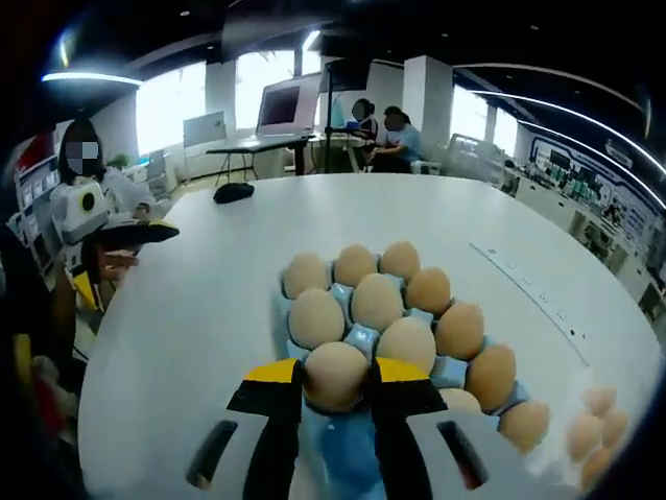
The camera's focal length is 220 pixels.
How far back is the point at (x=389, y=124) relative to the brown egg near (x=335, y=376), as seen by the camera?
Answer:
approx. 1821 mm
Who's farther from the camera here, the point at (x=438, y=360) or the white table near (x=197, y=303)?
Answer:
the white table near (x=197, y=303)
Pick the farther one: the point at (x=216, y=210) or the point at (x=435, y=184).
Answer:
the point at (x=435, y=184)
distance from camera to the point at (x=412, y=104)?
Answer:
approx. 3389 mm
For this image, determine the depth of the point at (x=412, y=131).
Answer:
approx. 1888 mm
Give me the depth of the point at (x=375, y=251).
Answer:
approx. 295 mm
